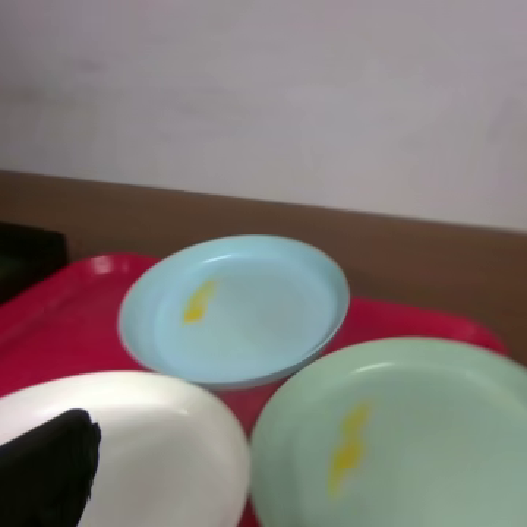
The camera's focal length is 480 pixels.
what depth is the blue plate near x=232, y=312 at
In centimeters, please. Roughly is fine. approx. 41 cm
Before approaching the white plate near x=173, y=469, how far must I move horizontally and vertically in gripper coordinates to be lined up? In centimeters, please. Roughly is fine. left 9 cm, down 16 cm
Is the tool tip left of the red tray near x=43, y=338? no
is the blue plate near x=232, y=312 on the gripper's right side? no
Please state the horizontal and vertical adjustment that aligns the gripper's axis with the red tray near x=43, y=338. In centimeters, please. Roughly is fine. left 23 cm, down 15 cm
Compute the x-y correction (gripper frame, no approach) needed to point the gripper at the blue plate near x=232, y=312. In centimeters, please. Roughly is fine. left 8 cm, down 14 cm
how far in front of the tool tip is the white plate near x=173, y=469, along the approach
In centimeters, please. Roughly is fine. approx. 13 cm
